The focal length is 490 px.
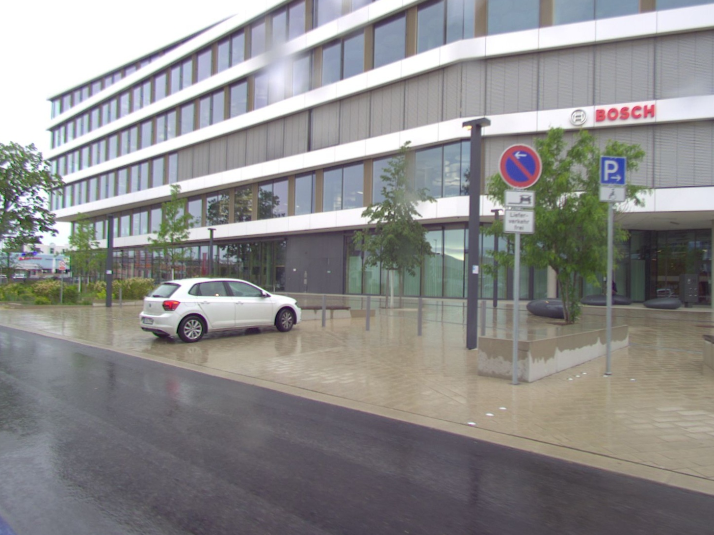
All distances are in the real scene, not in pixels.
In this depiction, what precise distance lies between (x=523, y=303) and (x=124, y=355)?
22.5 meters

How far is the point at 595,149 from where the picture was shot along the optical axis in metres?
7.32

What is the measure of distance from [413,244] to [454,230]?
8.22 meters

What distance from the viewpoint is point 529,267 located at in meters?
14.9

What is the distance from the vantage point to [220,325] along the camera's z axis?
37.9 feet

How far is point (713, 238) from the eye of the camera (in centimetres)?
2488

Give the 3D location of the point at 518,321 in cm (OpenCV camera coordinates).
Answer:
(542, 177, 1622)

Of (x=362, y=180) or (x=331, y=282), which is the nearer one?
(x=362, y=180)

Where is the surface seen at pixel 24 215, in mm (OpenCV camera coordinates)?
(-32030, -4906, 48236)

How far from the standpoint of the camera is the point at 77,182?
207ft

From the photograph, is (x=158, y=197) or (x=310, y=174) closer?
(x=310, y=174)

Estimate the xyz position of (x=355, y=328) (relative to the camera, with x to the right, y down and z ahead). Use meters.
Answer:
(-0.05, 1.70, 14.01)

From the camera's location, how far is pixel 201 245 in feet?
156

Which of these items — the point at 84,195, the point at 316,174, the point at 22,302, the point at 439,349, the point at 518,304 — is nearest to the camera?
the point at 439,349

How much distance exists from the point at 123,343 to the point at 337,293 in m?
23.9

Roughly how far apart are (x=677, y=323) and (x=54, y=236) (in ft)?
172

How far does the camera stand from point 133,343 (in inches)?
448

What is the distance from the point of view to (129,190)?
177 feet

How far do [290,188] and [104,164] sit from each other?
109 ft

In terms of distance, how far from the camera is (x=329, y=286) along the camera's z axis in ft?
117

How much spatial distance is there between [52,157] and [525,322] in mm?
73222

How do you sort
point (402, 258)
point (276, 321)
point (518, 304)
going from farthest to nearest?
point (518, 304) → point (402, 258) → point (276, 321)

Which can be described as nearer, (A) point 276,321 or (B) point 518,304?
(A) point 276,321
